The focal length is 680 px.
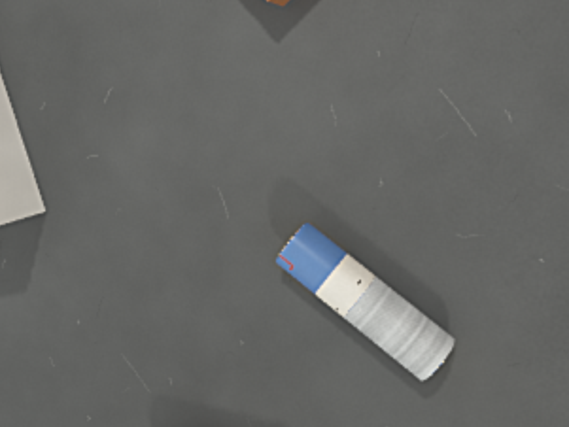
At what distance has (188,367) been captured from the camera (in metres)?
0.275

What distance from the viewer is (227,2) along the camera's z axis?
241 millimetres

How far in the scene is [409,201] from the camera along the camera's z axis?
236 millimetres

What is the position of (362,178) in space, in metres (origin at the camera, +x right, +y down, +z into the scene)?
(0.027, -0.012, 0.239)

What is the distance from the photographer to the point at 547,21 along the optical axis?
0.699 ft

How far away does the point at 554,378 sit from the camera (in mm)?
233

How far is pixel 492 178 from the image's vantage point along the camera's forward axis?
0.226 metres

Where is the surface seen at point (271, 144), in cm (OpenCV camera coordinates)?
(-0.5, -2.5, 24.6)

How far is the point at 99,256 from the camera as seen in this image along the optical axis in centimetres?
27.7

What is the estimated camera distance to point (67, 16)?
26.0 centimetres

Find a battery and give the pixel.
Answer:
(365, 301)
